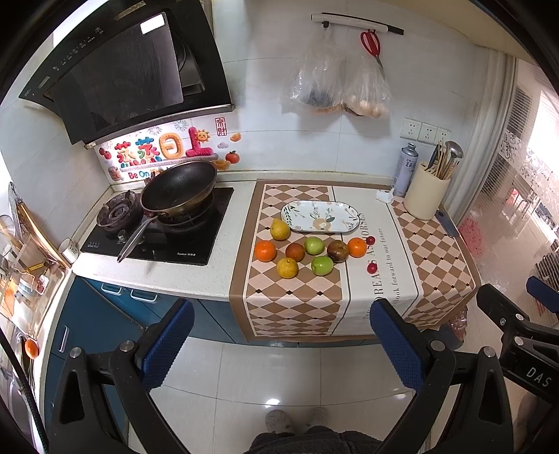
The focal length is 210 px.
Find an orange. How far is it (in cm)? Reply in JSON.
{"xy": [265, 249], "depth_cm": 62.0}
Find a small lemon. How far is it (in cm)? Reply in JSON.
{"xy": [288, 268], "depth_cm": 57.6}
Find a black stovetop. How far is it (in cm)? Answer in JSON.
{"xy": [191, 248], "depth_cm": 67.5}
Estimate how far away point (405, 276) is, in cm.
57.9
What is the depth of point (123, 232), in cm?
67.7
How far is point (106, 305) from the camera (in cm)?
82.8
